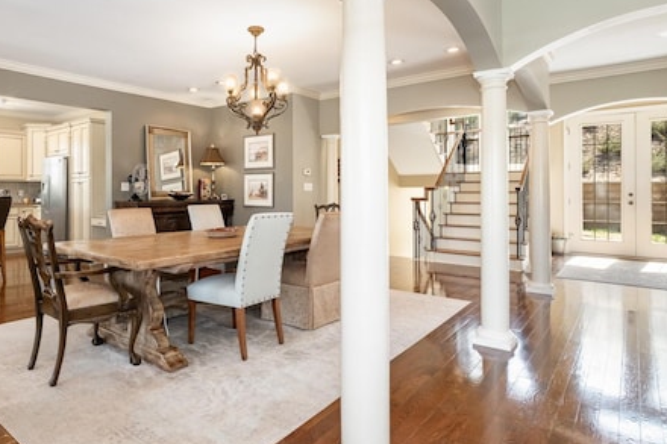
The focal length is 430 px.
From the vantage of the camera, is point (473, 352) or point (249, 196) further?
point (249, 196)

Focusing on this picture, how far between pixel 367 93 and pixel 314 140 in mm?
4933

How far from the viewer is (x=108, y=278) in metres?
3.23

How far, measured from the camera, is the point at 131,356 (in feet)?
8.80

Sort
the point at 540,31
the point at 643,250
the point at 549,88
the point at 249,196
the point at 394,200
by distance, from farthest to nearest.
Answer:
1. the point at 394,200
2. the point at 643,250
3. the point at 249,196
4. the point at 549,88
5. the point at 540,31

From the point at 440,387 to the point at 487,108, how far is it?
1927 mm

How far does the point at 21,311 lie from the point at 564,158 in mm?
8269

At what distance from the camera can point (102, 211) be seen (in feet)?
20.4

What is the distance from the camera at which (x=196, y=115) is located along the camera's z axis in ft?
21.2

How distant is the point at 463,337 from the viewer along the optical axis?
141 inches

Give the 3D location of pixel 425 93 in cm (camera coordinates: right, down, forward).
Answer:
(115, -168, 566)

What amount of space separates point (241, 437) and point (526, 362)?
2.01 metres

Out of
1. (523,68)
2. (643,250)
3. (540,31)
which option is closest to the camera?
(540,31)

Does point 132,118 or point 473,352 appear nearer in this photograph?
point 473,352

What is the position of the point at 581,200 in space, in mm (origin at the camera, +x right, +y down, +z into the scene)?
(4114, -401, 7947)

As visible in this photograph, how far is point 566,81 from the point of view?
546 cm

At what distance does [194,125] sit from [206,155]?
61 centimetres

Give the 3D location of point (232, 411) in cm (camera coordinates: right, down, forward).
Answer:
(-53, 97, 223)

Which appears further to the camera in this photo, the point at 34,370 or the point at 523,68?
the point at 523,68

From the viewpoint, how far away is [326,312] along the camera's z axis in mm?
3689

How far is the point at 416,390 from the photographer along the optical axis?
8.64 ft

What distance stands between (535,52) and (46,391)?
370cm

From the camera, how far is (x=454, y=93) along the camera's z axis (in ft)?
18.0
